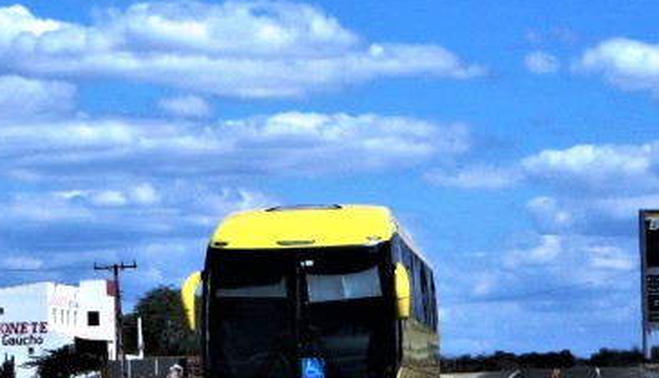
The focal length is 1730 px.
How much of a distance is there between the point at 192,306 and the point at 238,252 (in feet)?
3.92

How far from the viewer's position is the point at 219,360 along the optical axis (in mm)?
27330

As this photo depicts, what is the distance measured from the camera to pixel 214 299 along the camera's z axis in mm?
27632

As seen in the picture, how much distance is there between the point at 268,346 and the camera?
89.5ft

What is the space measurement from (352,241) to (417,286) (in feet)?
14.8

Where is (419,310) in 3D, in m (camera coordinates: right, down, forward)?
(1.64, 2.23, 31.92)

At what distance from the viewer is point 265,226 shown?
28.3 meters

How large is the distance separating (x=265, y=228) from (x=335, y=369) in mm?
2690

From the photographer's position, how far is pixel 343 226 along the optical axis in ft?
92.1

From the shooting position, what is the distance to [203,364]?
90.2ft

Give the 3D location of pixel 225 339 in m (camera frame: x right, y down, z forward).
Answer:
(-1.65, 2.38, 27.41)

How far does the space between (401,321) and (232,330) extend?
2.71m

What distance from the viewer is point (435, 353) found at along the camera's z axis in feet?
122

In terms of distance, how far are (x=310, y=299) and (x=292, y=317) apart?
1.34 ft

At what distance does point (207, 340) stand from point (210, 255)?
1.43 m

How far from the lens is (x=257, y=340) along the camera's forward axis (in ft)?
89.7

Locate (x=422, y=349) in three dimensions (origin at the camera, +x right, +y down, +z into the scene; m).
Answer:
(1.74, 3.02, 32.55)

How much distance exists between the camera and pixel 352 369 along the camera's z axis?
27.1m
